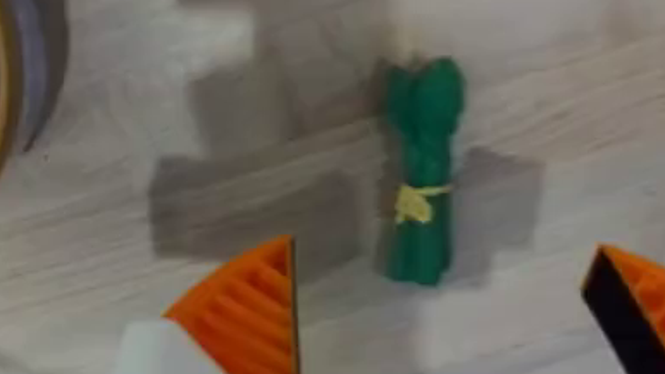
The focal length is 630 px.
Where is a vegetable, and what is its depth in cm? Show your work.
Pixel: (421, 169)
Edges: (421, 285), (424, 61)
Size in the image = √((424 - 421)² + (285 - 61)²) = 224 px
Real size ≈ 9.8 cm
Depth = focal length × real size / size in the image = 630 × 9.8 / 224 = 27.6 cm
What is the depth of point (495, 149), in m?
0.300
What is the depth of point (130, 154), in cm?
28.3
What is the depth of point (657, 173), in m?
0.311
